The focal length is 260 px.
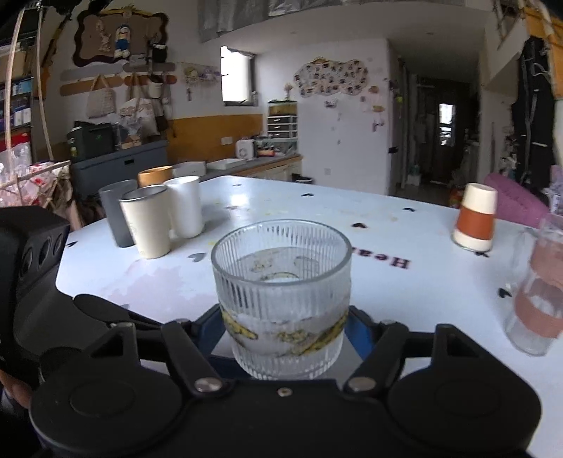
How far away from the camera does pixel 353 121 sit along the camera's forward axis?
8.585ft

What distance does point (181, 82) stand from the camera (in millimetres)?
2064

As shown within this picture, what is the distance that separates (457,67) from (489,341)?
156.11 inches

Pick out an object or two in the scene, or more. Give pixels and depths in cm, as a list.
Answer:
- paper cup [475,220]: 34.6 cm

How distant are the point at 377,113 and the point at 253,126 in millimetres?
1521

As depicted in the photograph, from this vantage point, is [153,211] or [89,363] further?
[153,211]

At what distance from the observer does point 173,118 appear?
2.136 meters

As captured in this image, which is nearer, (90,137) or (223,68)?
(90,137)

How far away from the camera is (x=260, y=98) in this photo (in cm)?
306.6

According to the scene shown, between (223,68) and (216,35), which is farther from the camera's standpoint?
(223,68)

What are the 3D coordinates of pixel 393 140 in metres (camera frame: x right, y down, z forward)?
(1.206, -1.185, 2.638)

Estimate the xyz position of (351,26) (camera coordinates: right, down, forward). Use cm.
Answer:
(61.3, -206.9, 179.7)

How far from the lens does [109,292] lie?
291 mm

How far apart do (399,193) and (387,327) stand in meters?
3.567

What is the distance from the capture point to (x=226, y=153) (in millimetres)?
2788

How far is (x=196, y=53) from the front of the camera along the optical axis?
206.7 cm

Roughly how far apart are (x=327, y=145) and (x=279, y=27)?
1.480 m

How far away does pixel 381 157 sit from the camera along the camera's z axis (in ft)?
8.576
